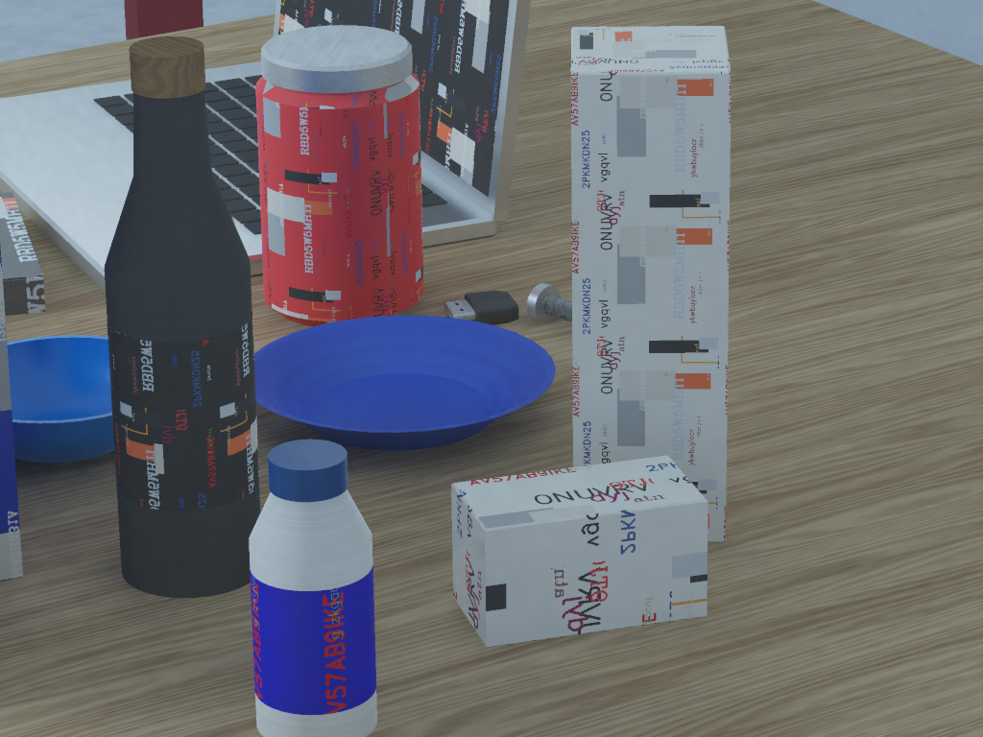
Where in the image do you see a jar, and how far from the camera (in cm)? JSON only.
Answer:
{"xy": [340, 174], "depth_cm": 175.1}

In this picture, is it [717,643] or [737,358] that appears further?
[737,358]

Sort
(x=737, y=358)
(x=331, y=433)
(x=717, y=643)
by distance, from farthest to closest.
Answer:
1. (x=737, y=358)
2. (x=331, y=433)
3. (x=717, y=643)

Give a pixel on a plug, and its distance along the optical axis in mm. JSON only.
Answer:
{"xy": [485, 307], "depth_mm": 1786}

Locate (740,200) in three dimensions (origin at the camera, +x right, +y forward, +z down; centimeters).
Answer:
(13.6, 196.1, -9.2)

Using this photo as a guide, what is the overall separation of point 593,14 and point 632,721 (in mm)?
982

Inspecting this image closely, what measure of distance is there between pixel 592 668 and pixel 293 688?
0.445ft

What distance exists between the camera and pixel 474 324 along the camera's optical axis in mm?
1731

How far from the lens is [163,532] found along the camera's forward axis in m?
1.49

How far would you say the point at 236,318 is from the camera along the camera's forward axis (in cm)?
146.7

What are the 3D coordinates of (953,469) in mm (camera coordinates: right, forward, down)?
(208, 1613, 46)

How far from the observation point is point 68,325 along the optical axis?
179.7cm

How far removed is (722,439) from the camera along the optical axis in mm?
1525

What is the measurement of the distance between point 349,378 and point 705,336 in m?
0.26

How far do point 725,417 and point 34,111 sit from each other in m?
0.70

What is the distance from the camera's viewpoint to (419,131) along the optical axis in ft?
5.84

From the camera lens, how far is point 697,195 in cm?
148.4

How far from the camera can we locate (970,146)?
204.3 centimetres

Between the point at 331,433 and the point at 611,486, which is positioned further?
the point at 331,433
